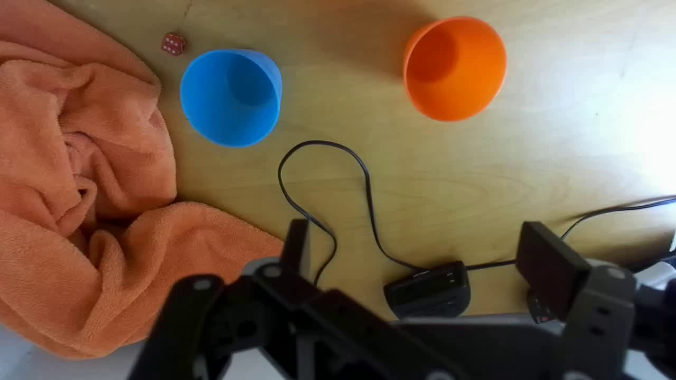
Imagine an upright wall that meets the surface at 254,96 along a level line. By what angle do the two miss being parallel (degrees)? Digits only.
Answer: 88
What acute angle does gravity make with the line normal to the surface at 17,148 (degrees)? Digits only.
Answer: 46
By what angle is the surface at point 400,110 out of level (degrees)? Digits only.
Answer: 0
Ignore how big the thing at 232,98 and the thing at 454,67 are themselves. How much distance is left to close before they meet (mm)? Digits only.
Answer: 108
